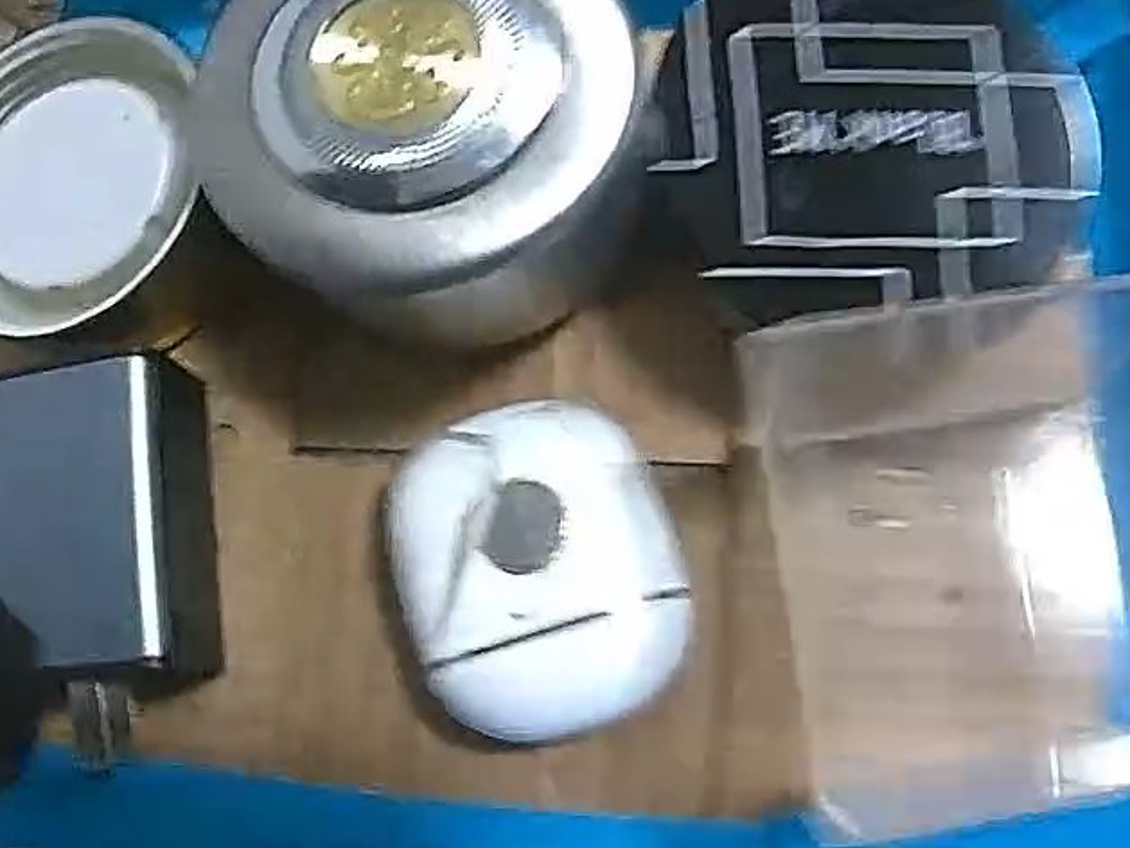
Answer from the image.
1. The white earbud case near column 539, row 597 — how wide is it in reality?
That'd be about 4.4 cm.
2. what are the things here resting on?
they're on a brown, wood-toned or cardboard-like surface with bright blue around its edges.
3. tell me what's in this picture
a rounded white case sits in the middle, with round containers along the top, a dark boxy item with a metal end on the left and a clear plastic piece on the right.
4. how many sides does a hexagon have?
six sides
